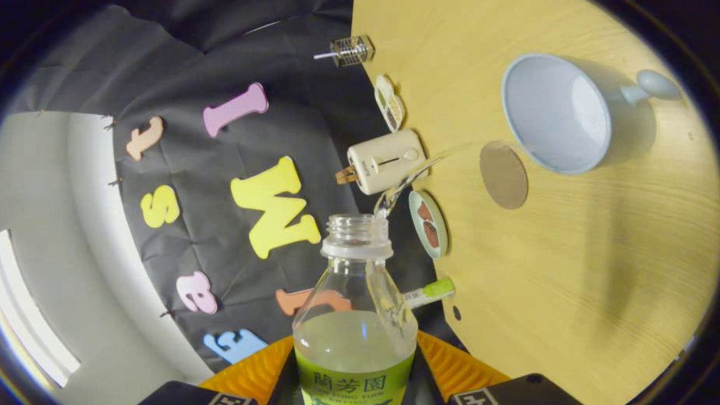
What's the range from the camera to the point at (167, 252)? 94.9 cm
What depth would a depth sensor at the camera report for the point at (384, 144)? 52.2 cm
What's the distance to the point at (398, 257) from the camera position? 86.6 cm
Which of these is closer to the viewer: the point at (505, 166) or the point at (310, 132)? the point at (505, 166)
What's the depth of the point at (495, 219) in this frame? 40.3 cm
